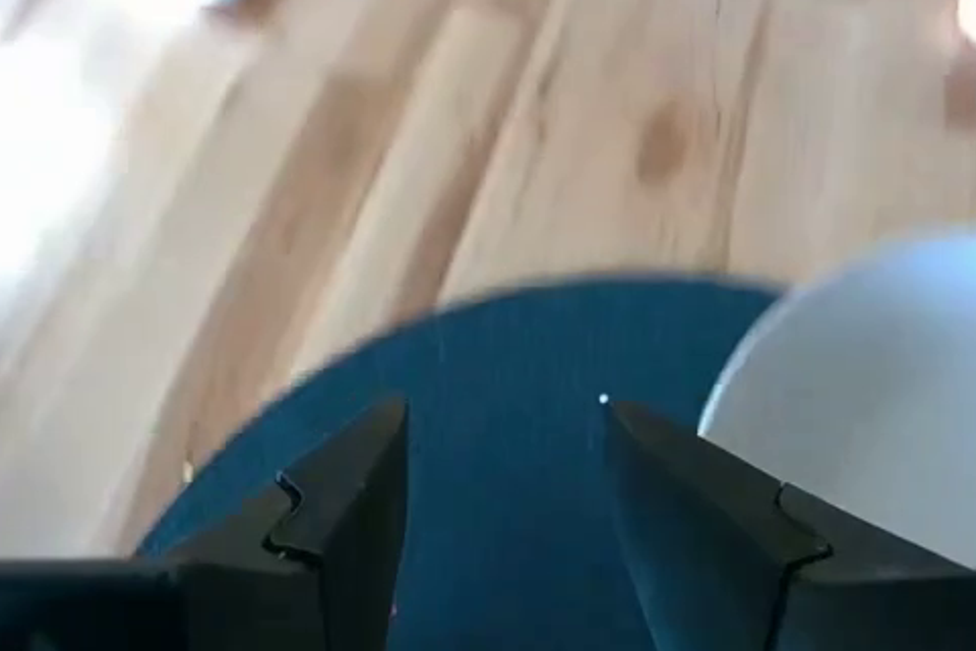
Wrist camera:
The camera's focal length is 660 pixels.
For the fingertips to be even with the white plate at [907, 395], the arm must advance 10 centimetres.
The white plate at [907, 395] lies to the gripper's right.
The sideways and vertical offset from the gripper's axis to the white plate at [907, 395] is 14 centimetres to the right and 4 centimetres down.
